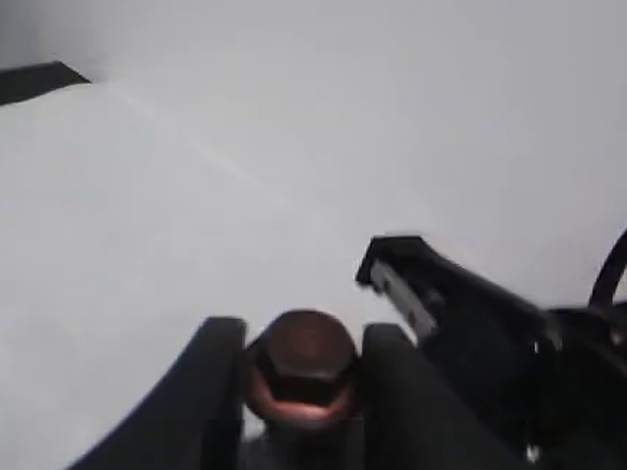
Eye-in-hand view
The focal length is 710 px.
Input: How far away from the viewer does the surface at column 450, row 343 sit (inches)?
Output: ~7.0 inches
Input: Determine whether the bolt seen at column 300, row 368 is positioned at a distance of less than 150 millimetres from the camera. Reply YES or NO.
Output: YES
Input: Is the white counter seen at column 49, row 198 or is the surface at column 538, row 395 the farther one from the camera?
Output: the white counter seen at column 49, row 198
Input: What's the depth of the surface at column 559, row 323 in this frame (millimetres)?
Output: ~186 millimetres
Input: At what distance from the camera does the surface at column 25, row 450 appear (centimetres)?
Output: ~40.3 centimetres
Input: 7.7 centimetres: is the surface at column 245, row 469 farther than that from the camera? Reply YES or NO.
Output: YES
